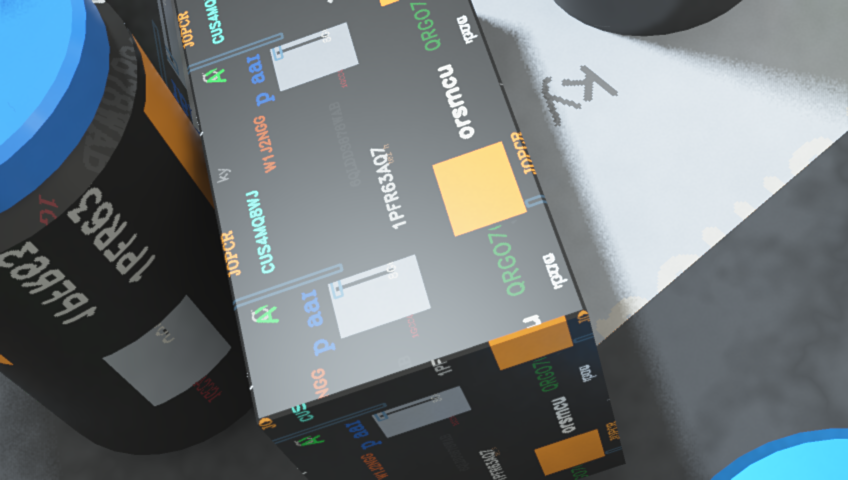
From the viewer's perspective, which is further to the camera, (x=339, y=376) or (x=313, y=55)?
(x=313, y=55)

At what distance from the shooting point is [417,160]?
0.272m

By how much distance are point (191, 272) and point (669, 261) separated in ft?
0.438

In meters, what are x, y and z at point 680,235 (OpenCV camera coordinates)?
(0.072, -0.001, 0.351)

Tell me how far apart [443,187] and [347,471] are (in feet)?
0.224

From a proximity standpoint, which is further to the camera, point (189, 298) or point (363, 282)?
point (189, 298)

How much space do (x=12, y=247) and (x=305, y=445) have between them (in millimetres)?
72

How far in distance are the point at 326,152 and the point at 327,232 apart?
2.1 cm

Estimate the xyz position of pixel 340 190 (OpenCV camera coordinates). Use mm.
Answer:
(-18, -11, 272)

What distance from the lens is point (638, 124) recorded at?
37.2 centimetres

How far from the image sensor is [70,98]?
0.247 meters

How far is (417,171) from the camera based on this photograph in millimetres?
270

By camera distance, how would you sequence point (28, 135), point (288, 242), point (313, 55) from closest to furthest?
point (28, 135)
point (288, 242)
point (313, 55)

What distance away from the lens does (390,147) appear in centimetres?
27.5

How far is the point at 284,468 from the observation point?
0.343 meters

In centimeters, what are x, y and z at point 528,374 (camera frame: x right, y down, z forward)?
(2.2, 2.8, 26.2)

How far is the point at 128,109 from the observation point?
10.33 inches

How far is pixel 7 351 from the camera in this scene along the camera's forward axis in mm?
288

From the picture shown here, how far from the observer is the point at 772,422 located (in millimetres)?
319

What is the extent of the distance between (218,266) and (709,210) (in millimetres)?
139

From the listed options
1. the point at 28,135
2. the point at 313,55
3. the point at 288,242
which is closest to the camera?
the point at 28,135

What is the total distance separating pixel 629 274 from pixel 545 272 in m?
0.102
